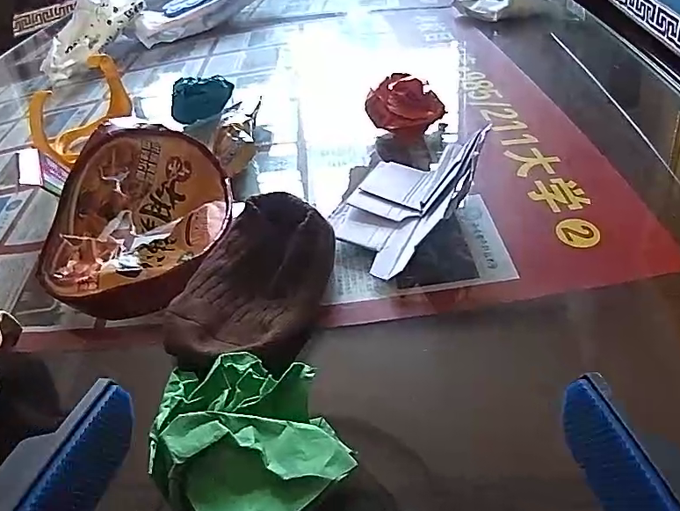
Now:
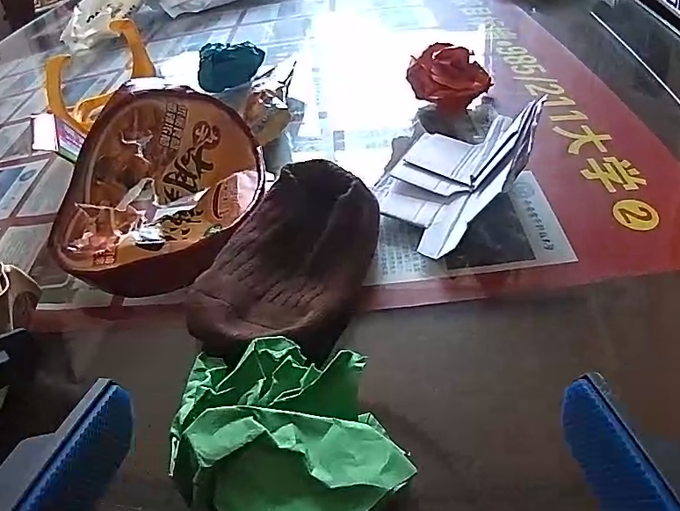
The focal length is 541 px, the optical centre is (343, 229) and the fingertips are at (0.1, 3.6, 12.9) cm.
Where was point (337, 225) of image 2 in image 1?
[296, 251]
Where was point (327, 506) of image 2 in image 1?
[281, 495]
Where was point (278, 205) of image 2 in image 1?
[243, 233]
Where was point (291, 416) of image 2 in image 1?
[251, 420]
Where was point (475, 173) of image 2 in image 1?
[424, 199]
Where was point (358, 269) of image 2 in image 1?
[315, 290]
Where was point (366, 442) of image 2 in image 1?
[315, 440]
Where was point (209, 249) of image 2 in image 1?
[182, 274]
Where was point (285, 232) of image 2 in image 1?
[250, 258]
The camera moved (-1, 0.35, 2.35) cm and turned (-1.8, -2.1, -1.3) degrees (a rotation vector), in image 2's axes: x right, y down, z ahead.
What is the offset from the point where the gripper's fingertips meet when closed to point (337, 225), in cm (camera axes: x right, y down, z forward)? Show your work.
Match in image 1: (296, 251)
Lens distortion: small
Without the rotation = (296, 251) rotated by (1.8, 2.1, 1.3) degrees = (316, 233)
Parallax in x = 316 - 337 = -21 px
Pixels from centre = 316 - 343 = -27 px
Depth = (focal length * move right - pixels from centre * move ahead) / parallax = (541 * (-1) - (-27) * 2.35) / (-21) = (-541 - (-63.45)) / (-21) = -477.55 / (-21) = 22.7 cm
Right of the camera = (x - centre x) * depth / focal length = (337 - 343) * 22.7 / 541 = -0.3 cm
Down from the camera = (y - centre y) * depth / focal length = (225 - 229) * 22.7 / 541 = -0.2 cm
From the fingertips = (right, down, depth) - fingertips = (-0.3, -0.2, 22.7) - (0.1, 3.6, 12.9) = (-0.4, -3.8, 9.8) cm
Is that point where the fingertips would close? no
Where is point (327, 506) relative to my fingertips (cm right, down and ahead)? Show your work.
Match in image 1: (281, 495)
Lens distortion: noticeable, but triangulation still works here
Without the rotation = (281, 495) rotated by (1.8, 2.1, 1.3) degrees = (296, 472)
Parallax in y = 472 - 506 = -34 px
Pixels from centre = 472 - 229 = 243 px
Depth = (focal length * move down - pixels from centre * move ahead) / parallax = (541 * 0.35 - 243 * 2.35) / (-34) = (189.35 - 571.05) / (-34) = -381.7 / (-34) = 11.2 cm
Right of the camera ~ -0.4 cm
Down from the camera ~ 6.3 cm
From the fingertips = (right, down, depth) - fingertips = (-0.4, 6.3, 11.2) - (0.1, 3.6, 12.9) = (-0.5, 2.7, -1.7) cm
Is that point where the fingertips would close? no
